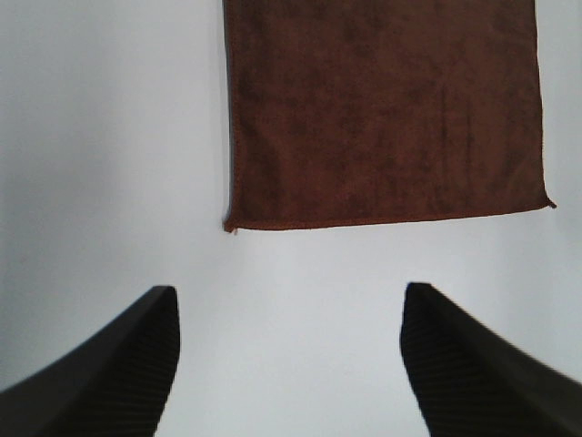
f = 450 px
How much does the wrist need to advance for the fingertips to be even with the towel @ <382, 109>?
22.1 centimetres.
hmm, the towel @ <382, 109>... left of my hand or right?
Right.
